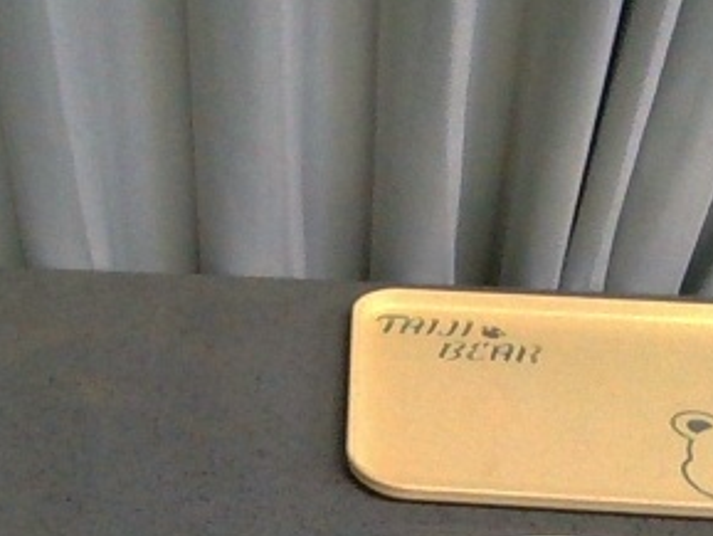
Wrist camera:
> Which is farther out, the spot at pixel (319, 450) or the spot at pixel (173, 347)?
spot at pixel (173, 347)
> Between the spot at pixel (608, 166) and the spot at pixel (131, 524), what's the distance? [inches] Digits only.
15.6
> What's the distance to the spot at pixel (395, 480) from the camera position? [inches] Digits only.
20.1
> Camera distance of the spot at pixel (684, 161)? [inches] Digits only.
26.8
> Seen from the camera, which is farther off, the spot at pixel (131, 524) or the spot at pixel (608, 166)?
spot at pixel (608, 166)
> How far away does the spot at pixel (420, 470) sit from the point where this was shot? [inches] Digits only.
20.5
